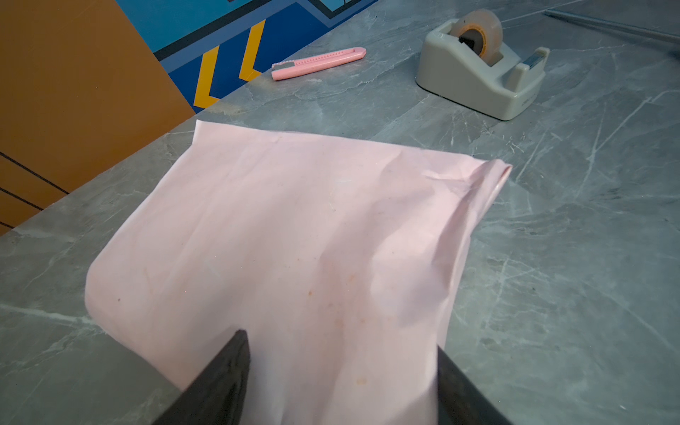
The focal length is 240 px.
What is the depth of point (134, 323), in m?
0.115
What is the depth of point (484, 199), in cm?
11.0
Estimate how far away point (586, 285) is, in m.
0.153
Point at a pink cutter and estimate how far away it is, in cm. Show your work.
Location: (318, 62)
Edge pixels: (271, 73), (365, 54)
Apparent size = √((365 − 271)² + (73 − 54)²) = 96 px
Actual size ≈ 14.0 cm
Depth = focal length × actual size ÷ apparent size = 240 × 14.0 ÷ 96 = 35.0 cm
